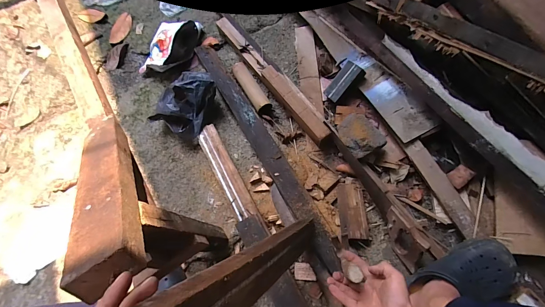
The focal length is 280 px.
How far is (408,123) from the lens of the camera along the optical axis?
28.98 inches

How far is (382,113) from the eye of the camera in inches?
29.51

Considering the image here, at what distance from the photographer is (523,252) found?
24.60 inches

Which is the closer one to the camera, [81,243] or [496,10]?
[81,243]

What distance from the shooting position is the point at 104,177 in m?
0.355

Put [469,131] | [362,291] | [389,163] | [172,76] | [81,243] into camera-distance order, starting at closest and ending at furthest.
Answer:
[81,243]
[362,291]
[469,131]
[389,163]
[172,76]

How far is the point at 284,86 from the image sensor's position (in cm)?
82.3

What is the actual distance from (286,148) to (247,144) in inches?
4.62

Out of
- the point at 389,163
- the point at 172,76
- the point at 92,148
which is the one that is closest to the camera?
the point at 92,148

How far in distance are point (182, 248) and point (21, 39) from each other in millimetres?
1118

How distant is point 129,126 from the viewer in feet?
2.900

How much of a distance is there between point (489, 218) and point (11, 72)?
1.532m

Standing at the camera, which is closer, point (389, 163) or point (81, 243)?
point (81, 243)

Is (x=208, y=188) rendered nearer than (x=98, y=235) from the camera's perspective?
No

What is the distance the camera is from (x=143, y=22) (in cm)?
104.3

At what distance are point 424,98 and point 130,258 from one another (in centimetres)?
73.7

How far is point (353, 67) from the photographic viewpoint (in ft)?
2.541

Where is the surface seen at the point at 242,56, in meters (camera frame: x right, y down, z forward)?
(-0.097, -0.315, 0.911)

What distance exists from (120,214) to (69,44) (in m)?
0.529

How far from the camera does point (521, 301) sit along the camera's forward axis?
60.9 cm

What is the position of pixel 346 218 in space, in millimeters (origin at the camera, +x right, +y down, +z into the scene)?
(188, 163, 710)

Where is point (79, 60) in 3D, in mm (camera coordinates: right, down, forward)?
(-413, -199, 602)

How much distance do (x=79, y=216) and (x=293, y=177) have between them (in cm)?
50.6
